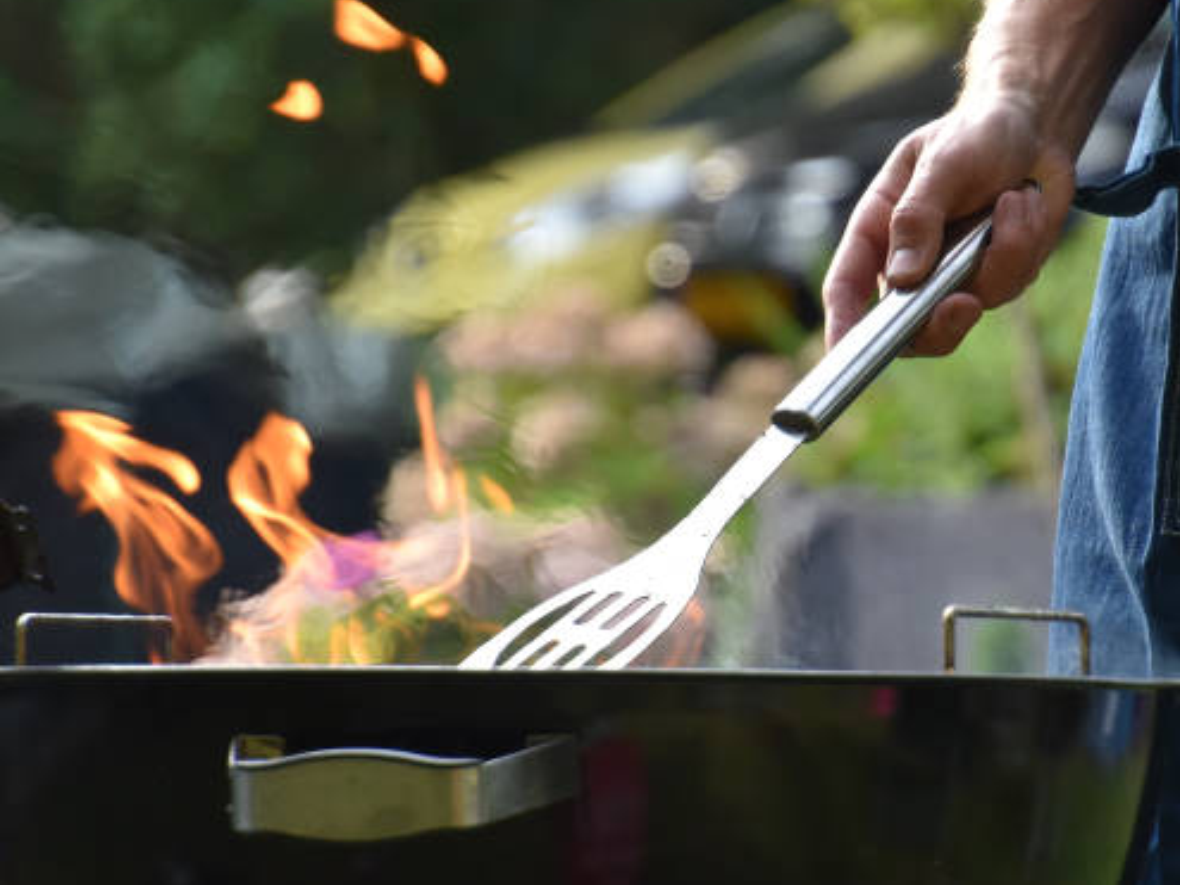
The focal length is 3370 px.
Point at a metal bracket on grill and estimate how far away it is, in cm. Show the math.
Position in the image: (392, 788)
Edges: (232, 793), (580, 778)
Size in the image = sqrt((580 - 232)^2 + (793 - 778)^2) = 348 px
Real size ≈ 16.0 cm
Depth = focal length * real size / size in the image = 3370 * 16.0 / 348 = 154.9 cm
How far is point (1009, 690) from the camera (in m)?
1.58
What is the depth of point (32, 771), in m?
1.61
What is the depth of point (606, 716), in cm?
157.2
